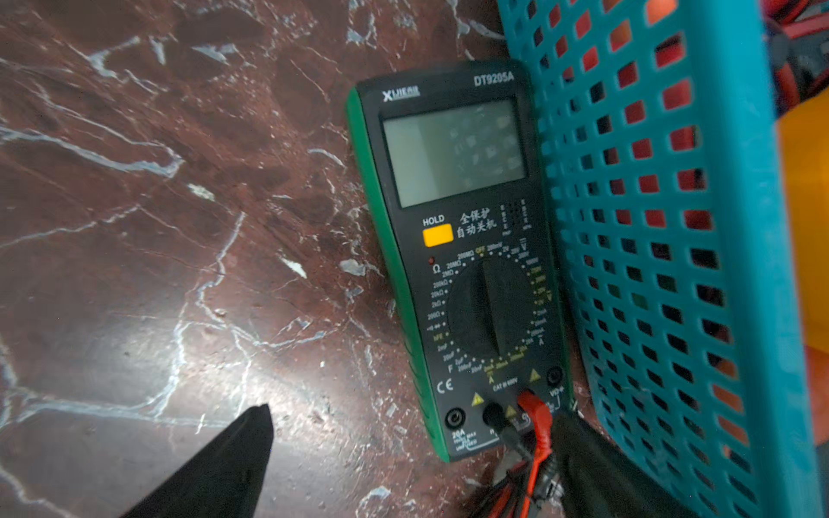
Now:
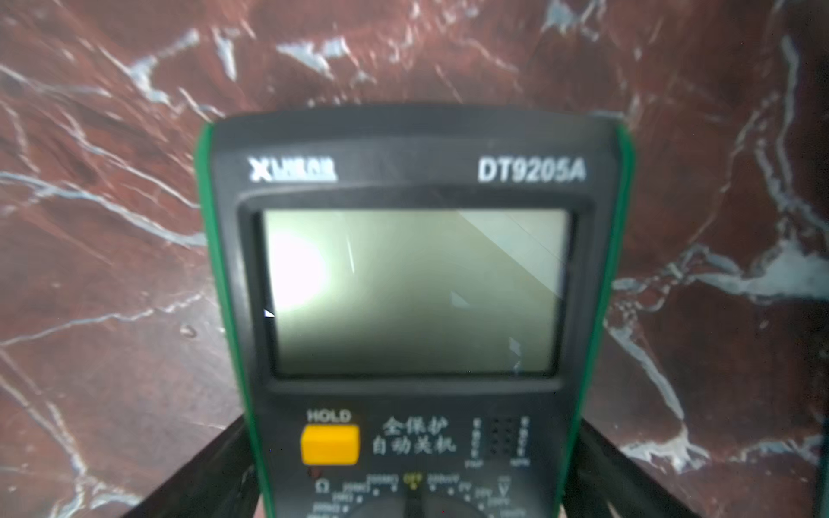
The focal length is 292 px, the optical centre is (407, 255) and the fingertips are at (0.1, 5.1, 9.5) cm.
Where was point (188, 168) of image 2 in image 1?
[130, 118]
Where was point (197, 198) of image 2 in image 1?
[137, 137]
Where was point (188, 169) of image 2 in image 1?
[130, 118]
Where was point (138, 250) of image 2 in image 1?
[86, 176]
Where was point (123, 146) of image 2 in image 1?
[79, 104]
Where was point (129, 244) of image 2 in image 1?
[79, 173]
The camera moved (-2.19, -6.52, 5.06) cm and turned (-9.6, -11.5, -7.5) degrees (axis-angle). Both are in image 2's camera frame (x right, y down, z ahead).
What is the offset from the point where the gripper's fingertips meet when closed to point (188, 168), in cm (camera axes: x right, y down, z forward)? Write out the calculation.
In image 1: (130, 118)
Lens distortion: small
Without the rotation = (130, 118) rotated by (9.6, 11.5, 7.5) degrees = (225, 49)
Disparity in y = 49 - 168 = -119 px
Pixels from centre = 49 - 255 = -206 px
Depth = (focal length * move down - pixels from centre * move ahead) / disparity = (292 * (-6.52) - (-206) * 5.06) / (-119) = (-1903.84 - (-1042.36)) / (-119) = -861.48 / (-119) = 7.2 cm
Right of the camera ≈ -5.4 cm
Down from the camera ≈ -2.0 cm
Offset = (right, down, depth) - fingertips = (-5.4, -2.0, 7.2) - (0.1, 5.1, 9.5) = (-5.5, -7.1, -2.3) cm
If I closed now, would that point be between the fingertips? no
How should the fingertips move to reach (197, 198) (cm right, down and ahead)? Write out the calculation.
In image 1: (137, 137)
Lens distortion: small
Without the rotation = (137, 137) rotated by (9.6, 11.5, 7.5) degrees = (231, 68)
Disparity in y = 68 - 198 = -130 px
Pixels from centre = 68 - 255 = -187 px
Depth = (focal length * move down - pixels from centre * move ahead) / disparity = (292 * (-6.52) - (-187) * 5.06) / (-130) = (-1903.84 - (-946.22)) / (-130) = -957.62 / (-130) = 7.4 cm
Right of the camera = (x - centre x) * depth / focal length = (197 - 407) * 7.4 / 292 = -5.3 cm
Down from the camera = (y - centre y) * depth / focal length = (198 - 255) * 7.4 / 292 = -1.4 cm
Offset = (right, down, depth) - fingertips = (-5.3, -1.4, 7.4) - (0.1, 5.1, 9.5) = (-5.4, -6.5, -2.1) cm
If I closed now, would that point be between the fingertips? no
